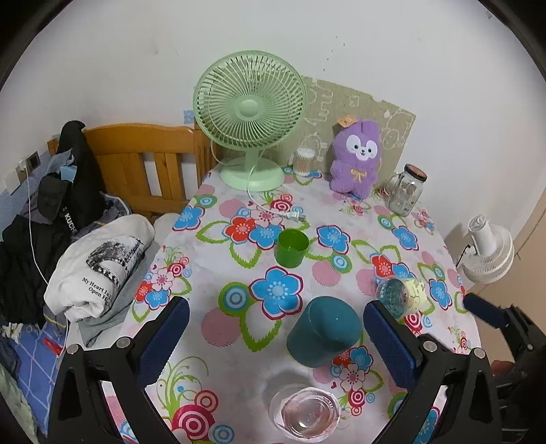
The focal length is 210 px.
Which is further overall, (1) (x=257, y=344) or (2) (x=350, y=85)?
(2) (x=350, y=85)

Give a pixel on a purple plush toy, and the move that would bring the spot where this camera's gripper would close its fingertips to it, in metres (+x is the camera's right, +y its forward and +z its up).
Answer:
[357, 157], offset (0.212, 0.356, 0.244)

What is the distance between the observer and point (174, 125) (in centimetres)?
53.7

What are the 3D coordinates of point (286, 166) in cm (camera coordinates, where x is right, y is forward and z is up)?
(3.4, 62.0, 22.0)

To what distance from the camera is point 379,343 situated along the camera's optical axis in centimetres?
8.7

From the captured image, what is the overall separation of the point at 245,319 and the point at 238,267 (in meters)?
0.092

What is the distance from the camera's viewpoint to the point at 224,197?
0.469 meters

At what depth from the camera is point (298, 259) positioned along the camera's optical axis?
13.49 inches

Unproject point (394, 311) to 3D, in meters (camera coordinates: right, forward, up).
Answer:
(0.201, 0.297, -0.123)

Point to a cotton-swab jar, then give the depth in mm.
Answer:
(304, 161), 555 mm

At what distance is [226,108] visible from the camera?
321mm

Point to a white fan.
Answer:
[488,249]

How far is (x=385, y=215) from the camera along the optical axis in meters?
0.519

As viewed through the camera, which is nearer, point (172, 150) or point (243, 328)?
point (243, 328)

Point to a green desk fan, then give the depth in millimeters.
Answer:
(251, 116), 332 millimeters

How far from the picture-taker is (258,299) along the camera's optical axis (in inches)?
12.10

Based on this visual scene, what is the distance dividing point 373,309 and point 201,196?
0.445 metres

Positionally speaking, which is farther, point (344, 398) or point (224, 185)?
point (224, 185)

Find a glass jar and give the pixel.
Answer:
(406, 193)

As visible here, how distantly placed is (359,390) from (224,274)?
27.4 cm

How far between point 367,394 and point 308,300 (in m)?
0.177

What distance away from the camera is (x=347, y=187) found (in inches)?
20.94
